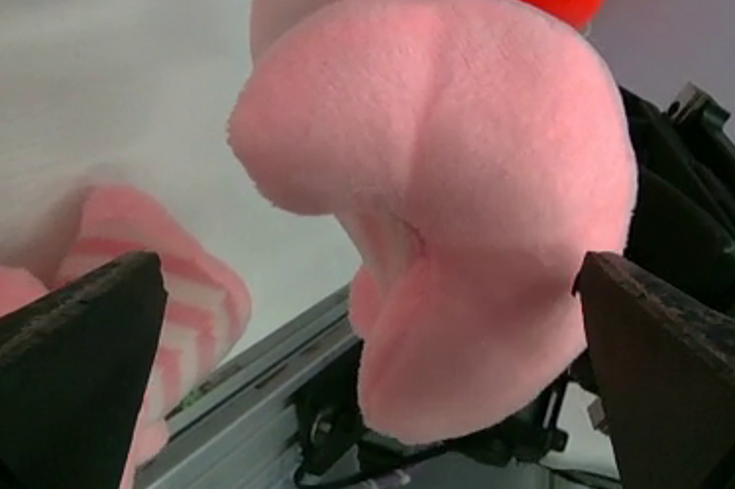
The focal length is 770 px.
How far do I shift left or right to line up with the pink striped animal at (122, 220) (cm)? Left 11.4 cm.
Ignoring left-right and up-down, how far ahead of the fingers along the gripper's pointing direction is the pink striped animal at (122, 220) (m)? 0.116 m.
